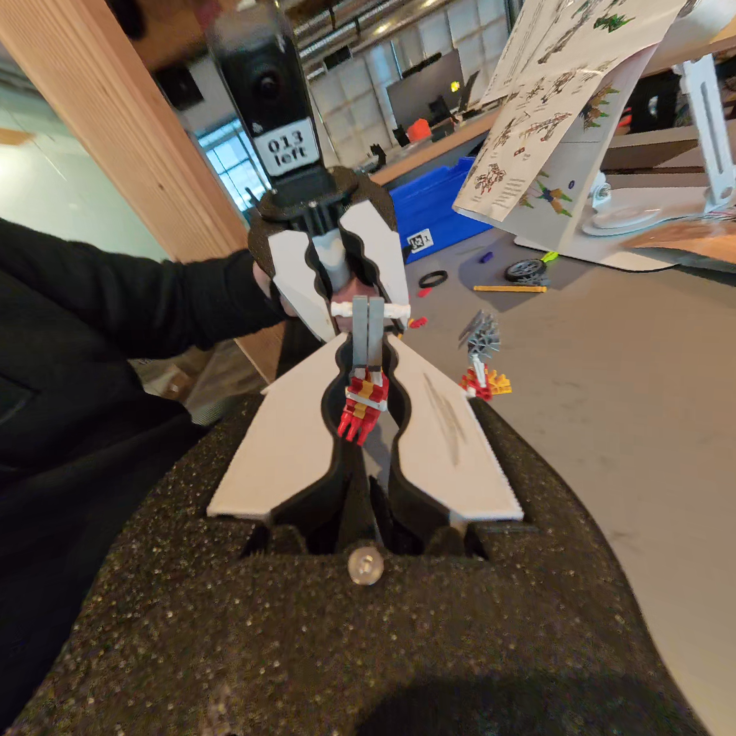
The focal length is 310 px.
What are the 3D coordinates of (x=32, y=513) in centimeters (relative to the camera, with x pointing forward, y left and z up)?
(19.1, 20.8, -9.0)

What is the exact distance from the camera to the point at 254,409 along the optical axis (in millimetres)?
89

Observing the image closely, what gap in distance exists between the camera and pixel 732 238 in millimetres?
245

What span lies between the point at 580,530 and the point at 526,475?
1.4 cm

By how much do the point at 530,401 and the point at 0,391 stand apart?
0.368 meters

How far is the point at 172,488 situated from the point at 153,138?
3.066ft

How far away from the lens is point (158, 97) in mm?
733

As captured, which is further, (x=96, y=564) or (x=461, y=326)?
(x=461, y=326)

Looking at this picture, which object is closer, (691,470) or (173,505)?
(173,505)

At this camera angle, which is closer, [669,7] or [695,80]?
[669,7]

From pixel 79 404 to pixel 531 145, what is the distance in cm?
42.8

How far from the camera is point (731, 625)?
0.382 feet

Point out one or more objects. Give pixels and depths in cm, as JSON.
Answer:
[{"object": "grey table", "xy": [597, 418], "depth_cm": 20.0}, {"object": "small toy assembly", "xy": [365, 360], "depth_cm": 13.5}, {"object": "white rod", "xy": [394, 309], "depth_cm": 13.2}]

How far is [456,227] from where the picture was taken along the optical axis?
1.789 ft

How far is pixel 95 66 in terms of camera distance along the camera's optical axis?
0.621m

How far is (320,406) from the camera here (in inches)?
3.56

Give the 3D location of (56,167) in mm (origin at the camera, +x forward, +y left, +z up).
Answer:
(2550, 2569, 1657)

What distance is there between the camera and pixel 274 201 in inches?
8.47
